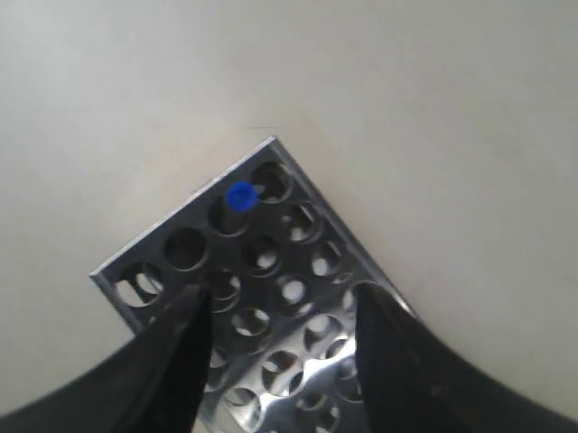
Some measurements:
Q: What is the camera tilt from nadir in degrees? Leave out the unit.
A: 4
